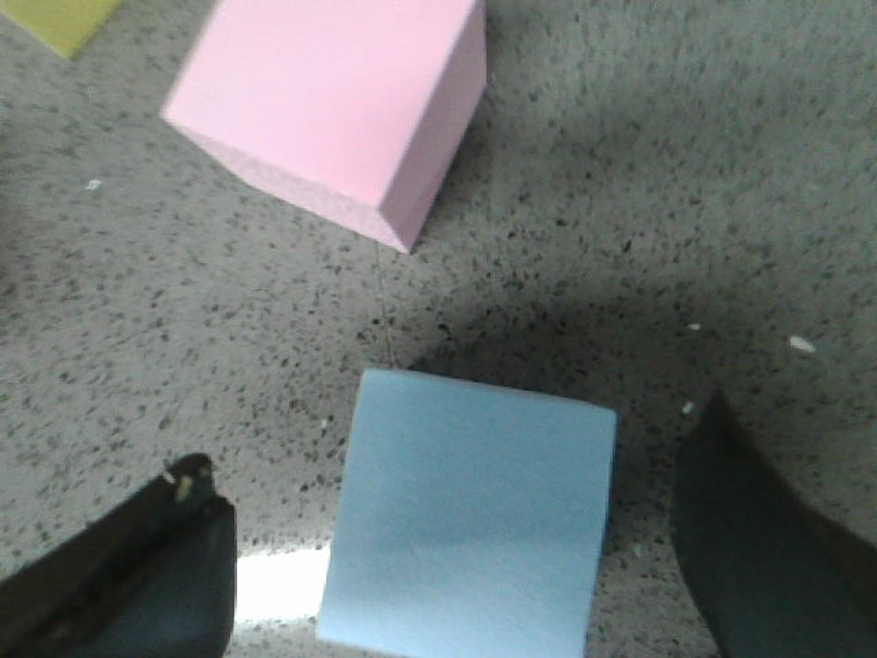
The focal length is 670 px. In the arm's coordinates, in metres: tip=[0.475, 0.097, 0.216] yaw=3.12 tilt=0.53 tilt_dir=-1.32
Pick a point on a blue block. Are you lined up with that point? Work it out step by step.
Blue block: at (470, 524)
Spot straight below the gripper: (473, 479)
Gap right in the picture ≈ -0.001 m
Gap up in the picture ≈ -0.010 m
Picture right, in the arm's axes = (cos(yaw), sin(yaw)) = (cos(3.12), sin(3.12)) = (-1.000, 0.022)
Picture up, in the arm's axes = (-sin(yaw), cos(yaw)) = (-0.022, -1.000)
Move = gap right × picture right + gap up × picture up = -0.001 × (-1.000, 0.022) + (-0.010) × (-0.022, -1.000) = (0.001, 0.010) m
New position = tip + move = (0.475, 0.097) + (0.001, 0.010) = (0.476, 0.107) m
Distance to move = √(0.001² + 0.010²) = 0.010 m
Lined up (within 0.02 m)? 0.010 < 0.02, so yes
